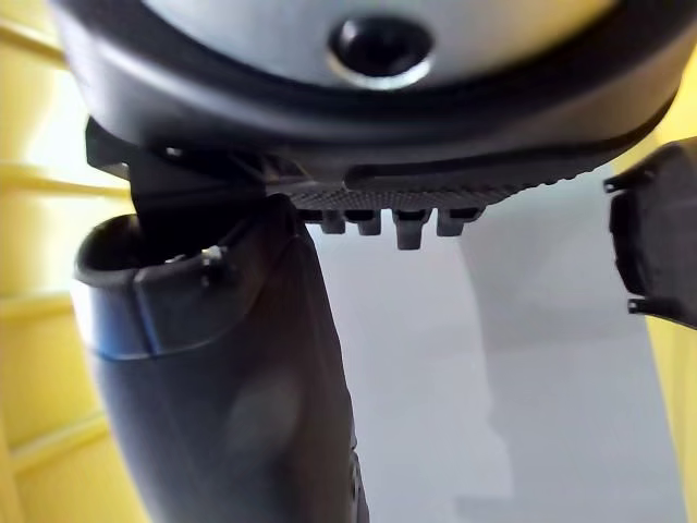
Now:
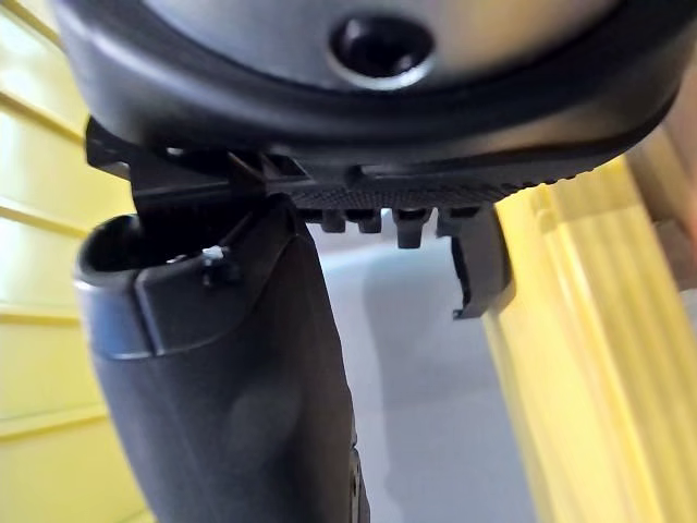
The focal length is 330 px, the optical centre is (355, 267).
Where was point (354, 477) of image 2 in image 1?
on the gripper
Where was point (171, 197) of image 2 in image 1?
on the gripper
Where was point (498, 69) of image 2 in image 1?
on the gripper
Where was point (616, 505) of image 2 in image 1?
out of view
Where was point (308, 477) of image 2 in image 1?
on the gripper
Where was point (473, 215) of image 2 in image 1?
on the gripper
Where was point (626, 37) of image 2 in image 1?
on the gripper
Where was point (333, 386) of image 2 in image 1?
on the gripper
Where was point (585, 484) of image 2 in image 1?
out of view
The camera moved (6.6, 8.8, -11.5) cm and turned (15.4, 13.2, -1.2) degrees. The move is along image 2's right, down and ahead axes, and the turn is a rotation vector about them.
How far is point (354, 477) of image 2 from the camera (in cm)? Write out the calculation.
Same point in image 1: it moves with the camera, so can't triangulate
Depth ~ 9.3 cm
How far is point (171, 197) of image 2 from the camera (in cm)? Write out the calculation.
Same point in image 1: it moves with the camera, so can't triangulate
Depth ~ 6.3 cm
